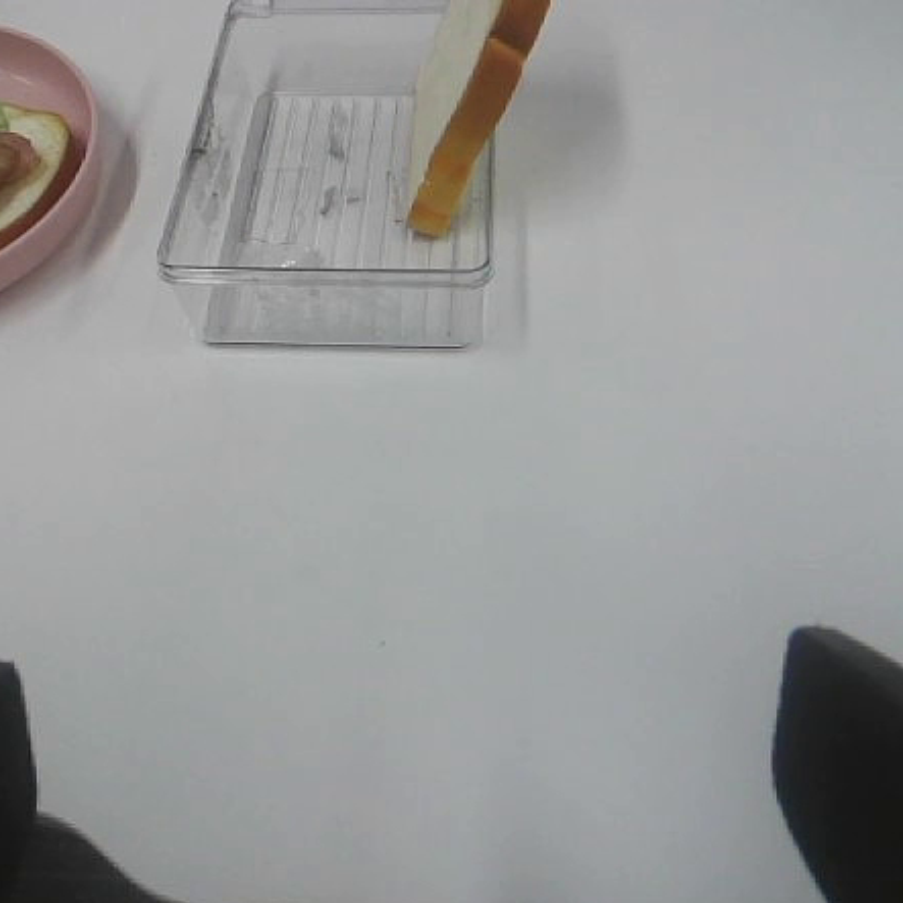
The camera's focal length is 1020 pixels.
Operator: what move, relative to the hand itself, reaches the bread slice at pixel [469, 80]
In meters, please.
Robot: Right 0.039 metres, up 0.066 metres, forward 0.313 metres
